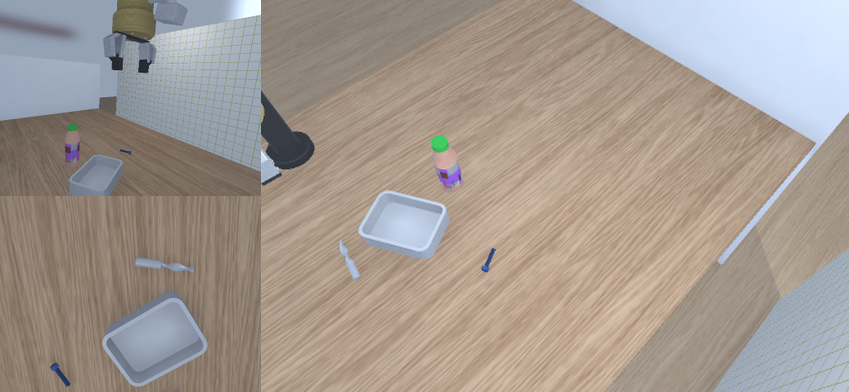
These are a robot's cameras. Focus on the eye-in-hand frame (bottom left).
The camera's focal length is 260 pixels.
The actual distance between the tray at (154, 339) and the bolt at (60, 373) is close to 6.7 inches.
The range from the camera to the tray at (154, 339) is 16.5 inches.
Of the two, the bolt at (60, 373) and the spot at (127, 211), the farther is the bolt at (60, 373).
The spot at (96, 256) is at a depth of 15.4 inches.
